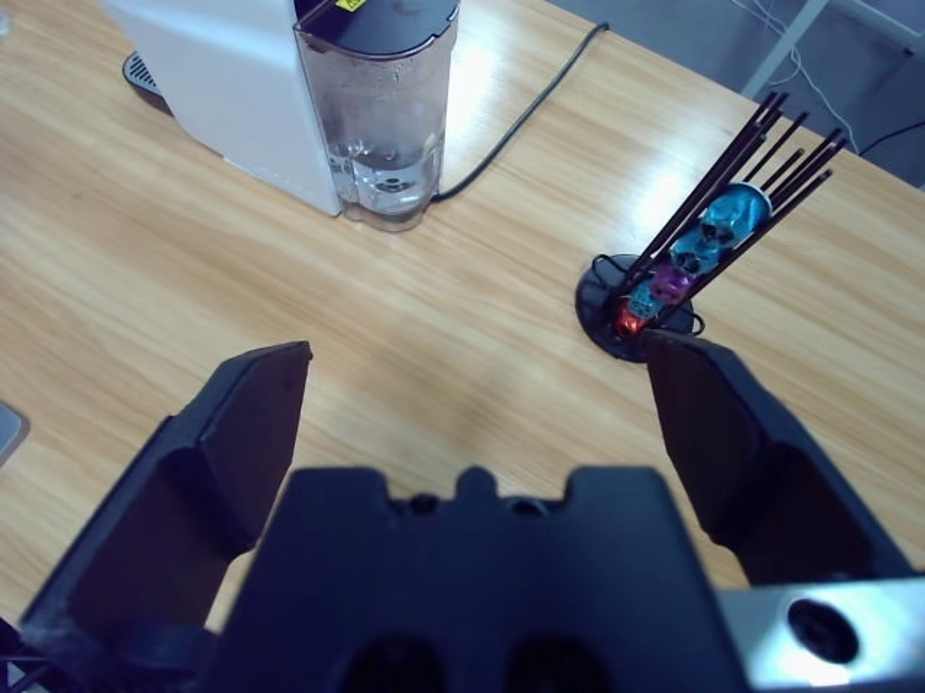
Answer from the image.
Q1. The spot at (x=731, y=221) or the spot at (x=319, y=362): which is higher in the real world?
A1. The spot at (x=731, y=221) is higher.

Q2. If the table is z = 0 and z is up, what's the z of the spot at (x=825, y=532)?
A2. It's 276 millimeters up.

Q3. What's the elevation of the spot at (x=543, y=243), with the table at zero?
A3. Its height is 0 millimeters.

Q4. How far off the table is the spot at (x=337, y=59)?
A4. Its height is 159 millimeters.

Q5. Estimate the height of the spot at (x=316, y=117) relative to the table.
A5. Its height is 106 millimeters.

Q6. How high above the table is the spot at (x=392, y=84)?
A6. It's 148 millimeters up.

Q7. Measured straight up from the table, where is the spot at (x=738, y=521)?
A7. Its height is 257 millimeters.

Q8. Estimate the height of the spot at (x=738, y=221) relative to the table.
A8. Its height is 162 millimeters.

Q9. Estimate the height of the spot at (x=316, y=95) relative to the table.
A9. Its height is 123 millimeters.

